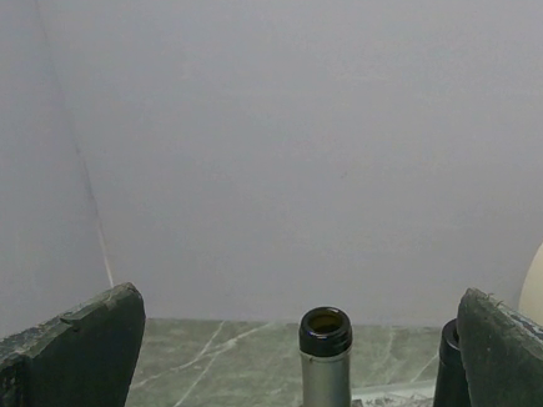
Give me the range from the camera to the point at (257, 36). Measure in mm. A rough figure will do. 572
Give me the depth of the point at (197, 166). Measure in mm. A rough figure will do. 653
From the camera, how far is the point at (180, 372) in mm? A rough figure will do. 657
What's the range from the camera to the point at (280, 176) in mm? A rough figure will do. 640
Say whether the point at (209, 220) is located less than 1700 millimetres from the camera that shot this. Yep.
